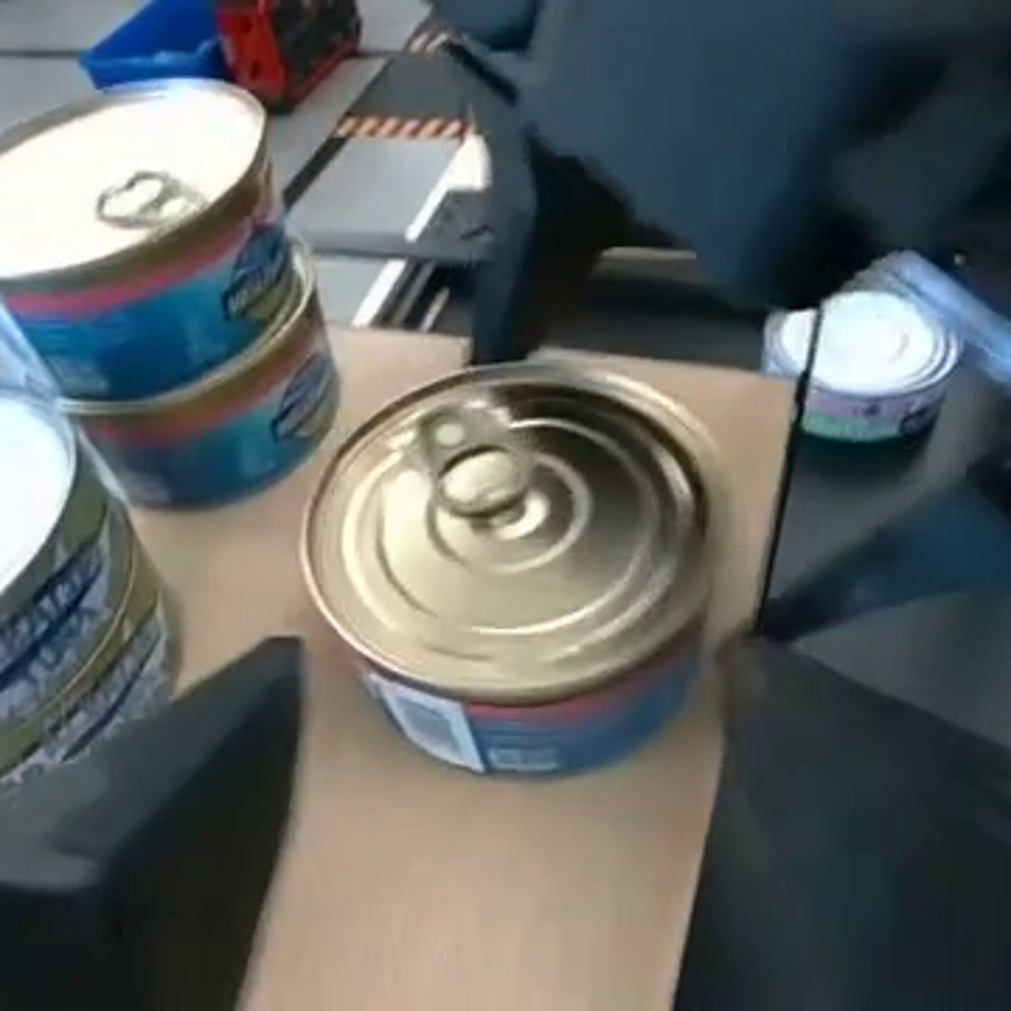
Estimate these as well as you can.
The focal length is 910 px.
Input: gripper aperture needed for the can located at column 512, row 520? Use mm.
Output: roughly 78 mm
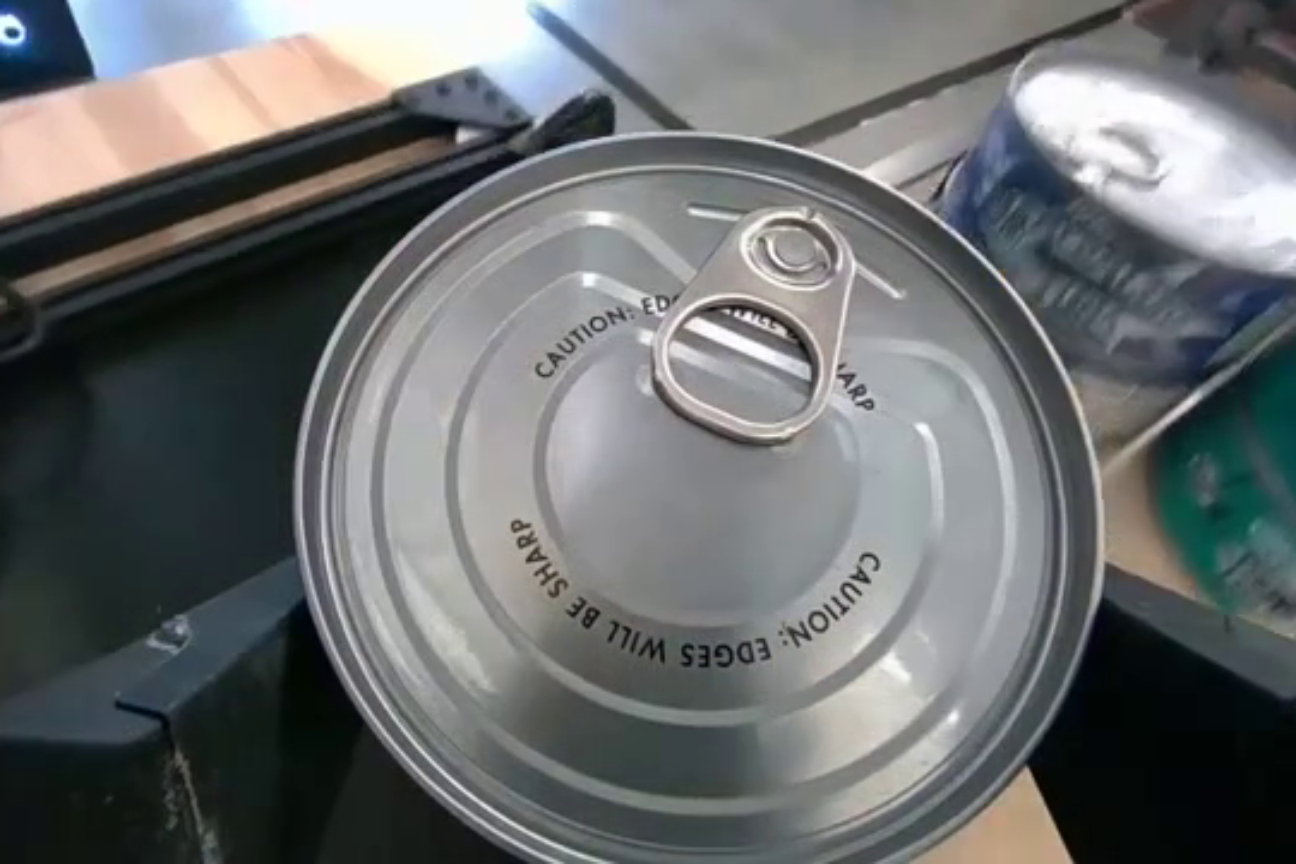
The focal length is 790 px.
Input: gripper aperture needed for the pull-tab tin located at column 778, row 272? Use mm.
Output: roughly 19 mm
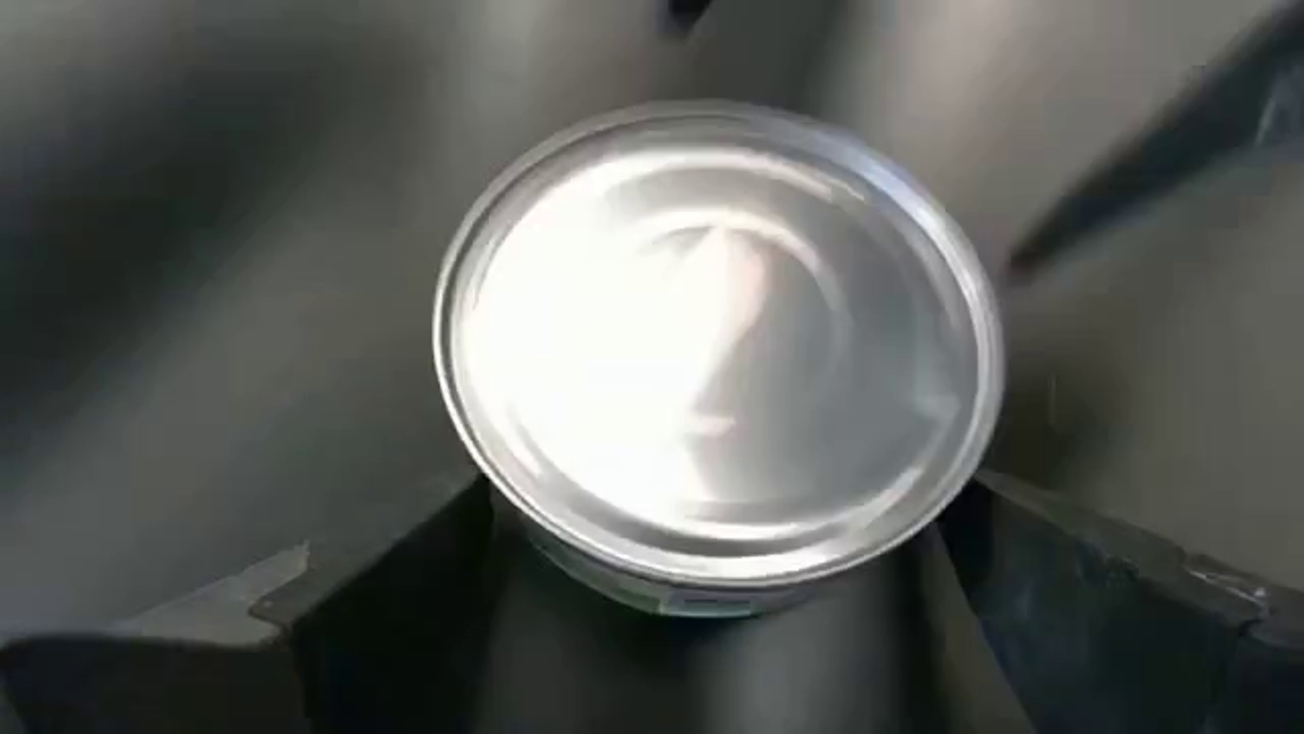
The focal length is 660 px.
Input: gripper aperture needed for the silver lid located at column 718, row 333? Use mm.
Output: roughly 81 mm
